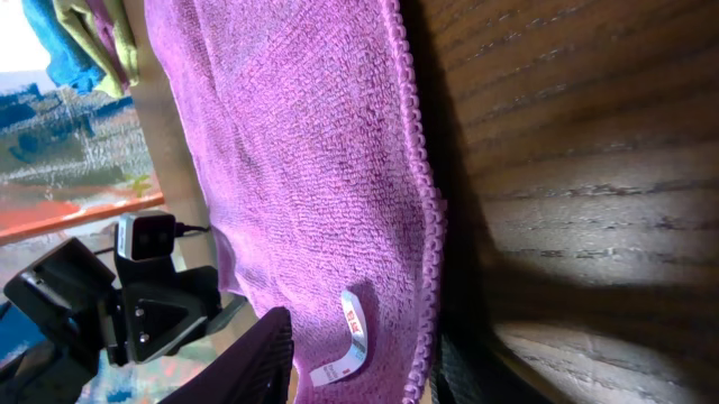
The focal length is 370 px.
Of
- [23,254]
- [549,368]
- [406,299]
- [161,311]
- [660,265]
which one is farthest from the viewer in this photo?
[23,254]

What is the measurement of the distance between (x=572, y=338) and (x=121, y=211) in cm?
128.5

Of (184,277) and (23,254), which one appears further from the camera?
(23,254)

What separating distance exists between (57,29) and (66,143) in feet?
2.28

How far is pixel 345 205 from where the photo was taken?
0.375ft

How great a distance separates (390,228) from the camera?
97mm

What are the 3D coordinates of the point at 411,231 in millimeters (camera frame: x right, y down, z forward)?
(14, 8, 90)

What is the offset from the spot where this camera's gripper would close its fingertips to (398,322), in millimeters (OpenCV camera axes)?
(12, -1, 7)

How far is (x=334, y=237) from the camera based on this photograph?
0.417 ft

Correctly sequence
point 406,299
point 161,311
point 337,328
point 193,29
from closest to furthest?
point 406,299 < point 337,328 < point 193,29 < point 161,311

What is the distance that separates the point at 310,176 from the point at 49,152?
1.24 m

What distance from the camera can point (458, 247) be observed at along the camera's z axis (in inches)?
3.33

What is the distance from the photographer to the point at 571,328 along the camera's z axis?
2.60 inches

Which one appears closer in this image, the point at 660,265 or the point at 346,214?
the point at 660,265

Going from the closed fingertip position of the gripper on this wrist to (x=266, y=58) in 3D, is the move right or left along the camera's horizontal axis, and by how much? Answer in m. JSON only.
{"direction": "left", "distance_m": 0.032}

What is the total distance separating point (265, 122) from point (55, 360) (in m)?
0.32

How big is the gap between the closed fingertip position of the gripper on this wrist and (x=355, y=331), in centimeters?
2.9

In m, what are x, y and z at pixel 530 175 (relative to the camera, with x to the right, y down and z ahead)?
(0.031, -0.004, 0.064)

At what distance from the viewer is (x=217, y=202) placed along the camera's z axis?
0.27m

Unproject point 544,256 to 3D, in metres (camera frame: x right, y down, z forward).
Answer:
(0.035, 0.010, 0.067)

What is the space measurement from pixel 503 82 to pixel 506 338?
54mm

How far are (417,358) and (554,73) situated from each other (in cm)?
6.5

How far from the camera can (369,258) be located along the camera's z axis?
112mm

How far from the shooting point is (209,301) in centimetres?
34.3

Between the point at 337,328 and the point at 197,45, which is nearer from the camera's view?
the point at 337,328

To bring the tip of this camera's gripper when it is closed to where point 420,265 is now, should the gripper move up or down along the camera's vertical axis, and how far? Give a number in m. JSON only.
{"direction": "up", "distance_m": 0.019}

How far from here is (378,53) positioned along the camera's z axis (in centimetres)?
8.4
